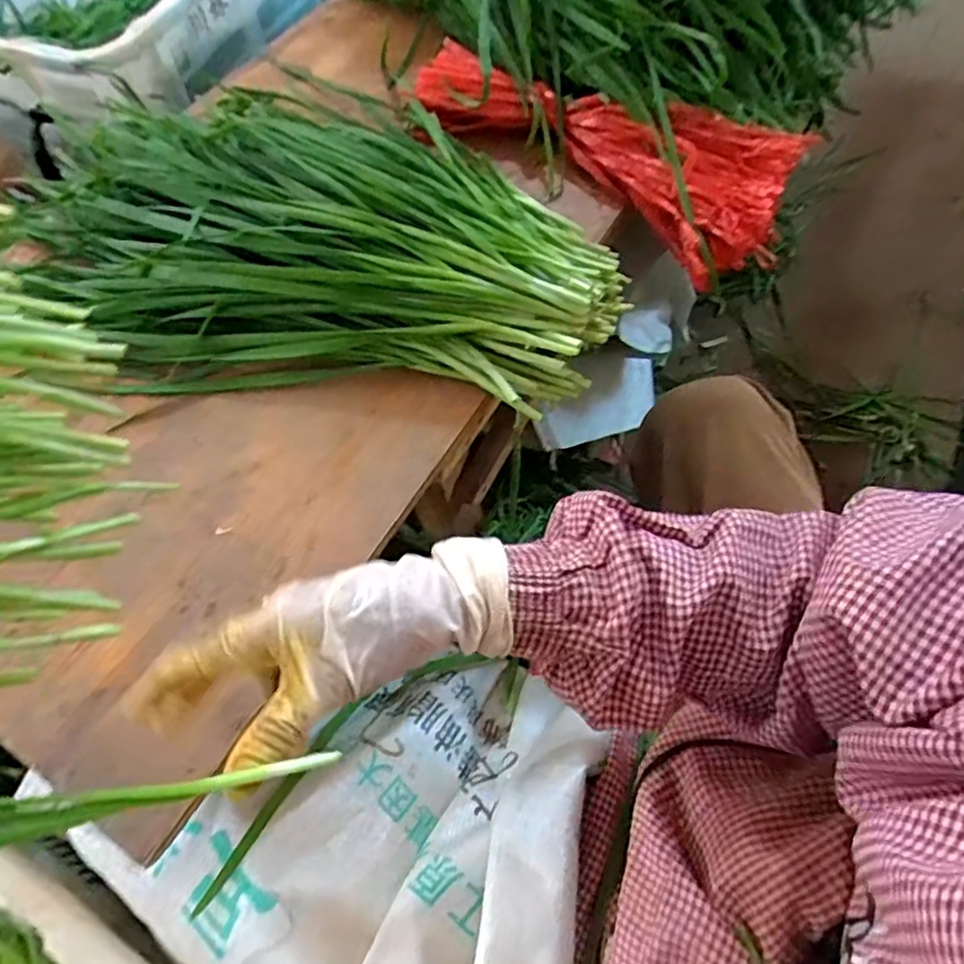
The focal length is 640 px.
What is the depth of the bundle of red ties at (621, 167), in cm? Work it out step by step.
Opposite edges: (413, 87), (786, 185)
Physical span ≈ 32.4 cm
Span in the image = sqrt((786 - 413)^2 + (185 - 87)^2) = 386 px
Depth = focal length * physical span / span in the image = 640 * 32.4 / 386 = 53.7 cm
